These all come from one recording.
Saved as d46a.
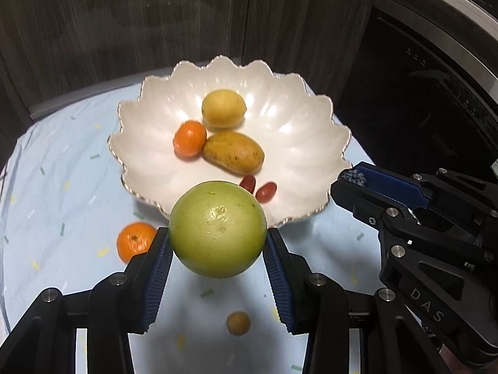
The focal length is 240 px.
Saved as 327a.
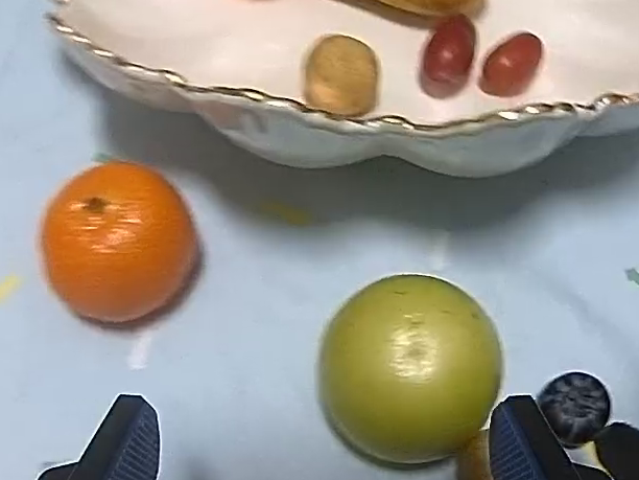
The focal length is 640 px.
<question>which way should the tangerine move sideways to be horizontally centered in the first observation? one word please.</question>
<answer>right</answer>
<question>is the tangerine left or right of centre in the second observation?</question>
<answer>left</answer>
